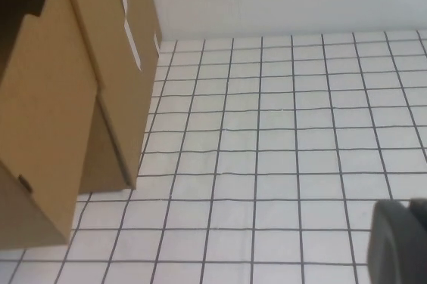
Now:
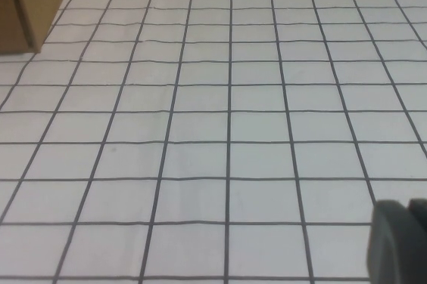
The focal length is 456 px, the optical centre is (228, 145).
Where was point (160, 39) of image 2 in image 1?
[235, 171]
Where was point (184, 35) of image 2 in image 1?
[256, 165]
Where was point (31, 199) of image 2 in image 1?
out of view
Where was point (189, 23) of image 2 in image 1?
[259, 149]
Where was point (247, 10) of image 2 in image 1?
[311, 131]
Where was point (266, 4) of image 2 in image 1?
[327, 122]
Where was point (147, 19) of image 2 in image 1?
[222, 145]
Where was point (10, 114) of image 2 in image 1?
[120, 265]
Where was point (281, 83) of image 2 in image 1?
[347, 230]
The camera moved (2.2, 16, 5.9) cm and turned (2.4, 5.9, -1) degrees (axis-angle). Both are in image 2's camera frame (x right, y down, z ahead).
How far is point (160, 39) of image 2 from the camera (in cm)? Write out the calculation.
In image 1: (235, 171)
Lens distortion: small
With the camera's turn undone = (235, 171) rotated by (-2.4, -5.9, 1) degrees = (187, 190)
Disparity in y = 190 - 39 = 151 px
Pixels from centre = 190 - 145 = 45 px
Depth = (focal length × move down - pixels from centre × move ahead) / disparity = (456 × 16 - 45 × 5.9) / 151 = (7296 - 265.5) / 151 = 7030.5 / 151 = 46.6 cm
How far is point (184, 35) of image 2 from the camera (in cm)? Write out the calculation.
In image 1: (256, 165)
Lens distortion: small
With the camera's turn undone = (256, 165) rotated by (-2.4, -5.9, 1) degrees = (208, 184)
Disparity in y = 184 - 35 = 149 px
Pixels from centre = 184 - 145 = 39 px
Depth = (focal length × move down - pixels from centre × move ahead) / disparity = (456 × 16 - 39 × 5.9) / 149 = (7296 - 230.1) / 149 = 7065.9 / 149 = 47.4 cm
